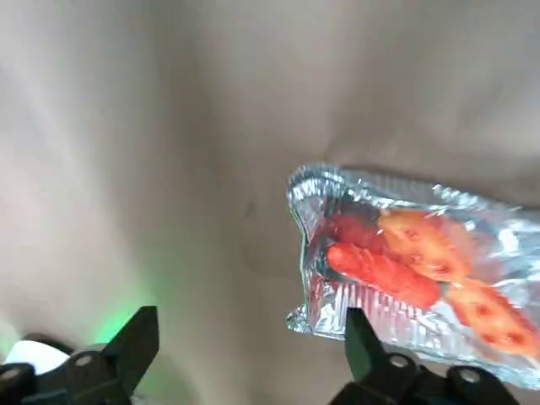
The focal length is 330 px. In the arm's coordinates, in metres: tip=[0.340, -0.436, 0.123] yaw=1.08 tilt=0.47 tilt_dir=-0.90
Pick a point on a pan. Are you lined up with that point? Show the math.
Pan: at (405, 253)
Going straight down, the gripper lands at: (295, 187)
Offset right in the picture ≈ 0.089 m
Offset up in the picture ≈ -0.034 m
Picture right, in the arm's axes = (cos(yaw), sin(yaw)) = (cos(1.08), sin(1.08)) = (0.471, 0.882)
Picture up, in the arm's axes = (-sin(yaw), cos(yaw)) = (-0.882, 0.471)
Move = offset right × picture right + offset up × picture up = 0.089 × (0.471, 0.882) + (-0.034) × (-0.882, 0.471) = (0.072, 0.062) m
Goal = tip + move = (0.340, -0.436) + (0.072, 0.062) = (0.412, -0.374) m
Length of the move = √(0.072² + 0.062²) = 0.095 m
Lined up (within 0.02 m)? 0.095 ≥ 0.02, so no
